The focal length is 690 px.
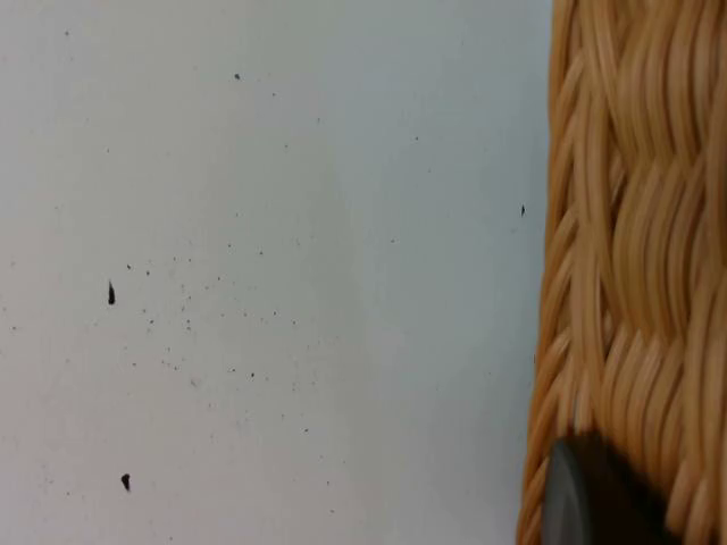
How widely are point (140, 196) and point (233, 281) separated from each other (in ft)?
0.123

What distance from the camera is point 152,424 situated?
0.693ft

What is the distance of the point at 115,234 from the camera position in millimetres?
205

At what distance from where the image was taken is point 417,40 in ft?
0.824

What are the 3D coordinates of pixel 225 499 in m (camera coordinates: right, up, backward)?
(-0.045, -0.068, -0.223)

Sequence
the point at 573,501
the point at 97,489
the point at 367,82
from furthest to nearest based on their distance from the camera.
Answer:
the point at 367,82 > the point at 97,489 > the point at 573,501

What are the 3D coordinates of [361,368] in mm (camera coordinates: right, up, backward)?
(-2, -29, -244)

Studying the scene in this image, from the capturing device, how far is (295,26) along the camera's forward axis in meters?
0.228

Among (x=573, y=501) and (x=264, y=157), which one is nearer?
(x=573, y=501)

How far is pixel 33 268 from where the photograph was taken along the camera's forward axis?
7.63 inches

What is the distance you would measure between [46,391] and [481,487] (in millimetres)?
162

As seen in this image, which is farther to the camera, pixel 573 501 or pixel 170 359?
pixel 170 359

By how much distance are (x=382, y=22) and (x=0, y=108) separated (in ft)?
0.410

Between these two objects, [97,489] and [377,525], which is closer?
[97,489]

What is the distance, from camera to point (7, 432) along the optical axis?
0.192 metres

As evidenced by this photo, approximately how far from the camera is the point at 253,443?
226 mm

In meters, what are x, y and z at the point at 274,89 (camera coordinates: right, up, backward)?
(-0.030, 0.063, -0.225)

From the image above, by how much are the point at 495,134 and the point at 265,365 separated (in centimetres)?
12.7

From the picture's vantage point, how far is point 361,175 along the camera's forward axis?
9.53 inches

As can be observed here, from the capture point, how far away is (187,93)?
0.213 m

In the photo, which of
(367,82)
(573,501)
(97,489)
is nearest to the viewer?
(573,501)

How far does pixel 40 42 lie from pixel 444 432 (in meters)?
0.185
